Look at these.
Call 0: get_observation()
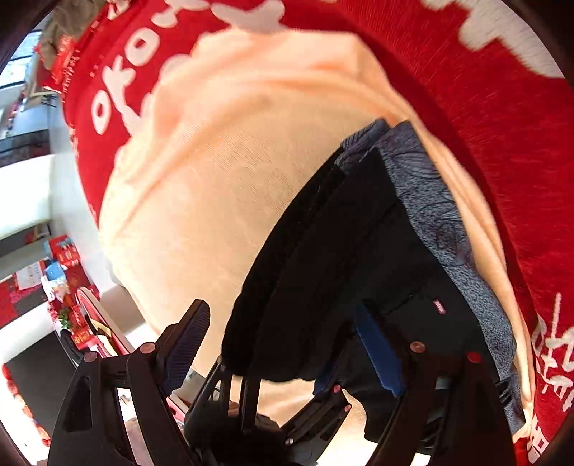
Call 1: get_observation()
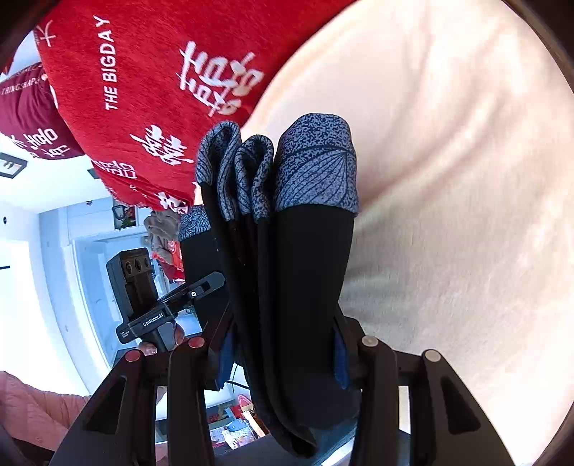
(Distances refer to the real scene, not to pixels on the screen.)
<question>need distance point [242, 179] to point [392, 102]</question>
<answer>About 13.9 cm.</answer>
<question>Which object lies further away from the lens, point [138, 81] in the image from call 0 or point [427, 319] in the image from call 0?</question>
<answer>Point [138, 81] in the image from call 0.</answer>
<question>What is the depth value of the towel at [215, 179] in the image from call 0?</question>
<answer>About 17.6 cm.</answer>
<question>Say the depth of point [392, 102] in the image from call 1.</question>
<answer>About 13.2 cm.</answer>
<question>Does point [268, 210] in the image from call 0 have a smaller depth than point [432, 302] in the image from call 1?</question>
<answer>No.</answer>
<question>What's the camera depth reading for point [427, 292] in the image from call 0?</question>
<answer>About 15.3 cm.</answer>
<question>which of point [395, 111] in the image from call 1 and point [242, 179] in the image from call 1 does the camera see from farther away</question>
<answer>Point [395, 111] in the image from call 1.</answer>
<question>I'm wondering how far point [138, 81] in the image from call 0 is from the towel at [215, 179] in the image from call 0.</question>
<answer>About 20.9 cm.</answer>
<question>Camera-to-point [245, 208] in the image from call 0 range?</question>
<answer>About 17.7 cm.</answer>
